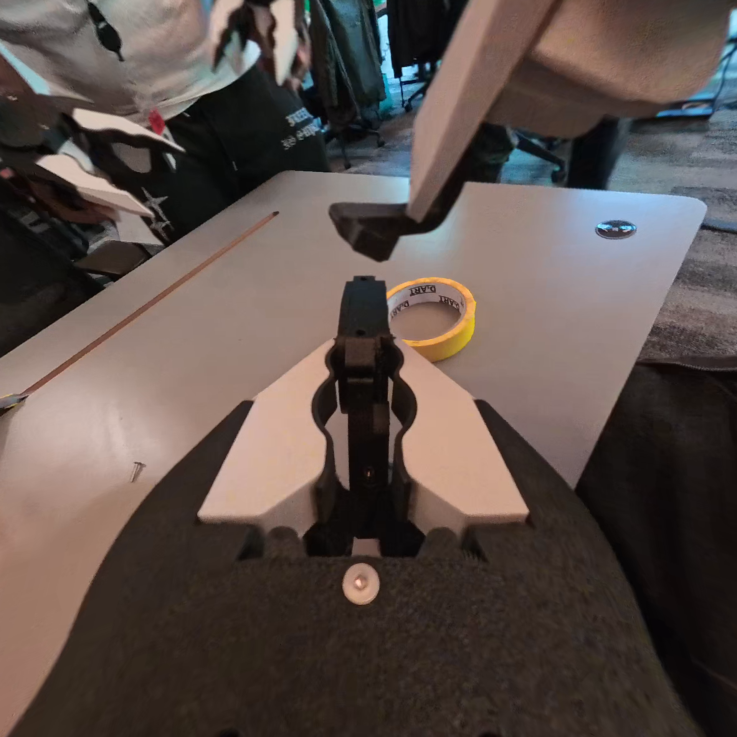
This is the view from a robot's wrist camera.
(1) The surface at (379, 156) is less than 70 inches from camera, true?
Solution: Nope.
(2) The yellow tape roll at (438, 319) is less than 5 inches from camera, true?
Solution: Nope.
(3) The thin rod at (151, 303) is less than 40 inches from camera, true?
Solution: Yep.
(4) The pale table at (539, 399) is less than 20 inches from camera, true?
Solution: Yep.
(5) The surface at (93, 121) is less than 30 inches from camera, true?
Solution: Yep.
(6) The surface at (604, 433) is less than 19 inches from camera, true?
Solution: Yep.
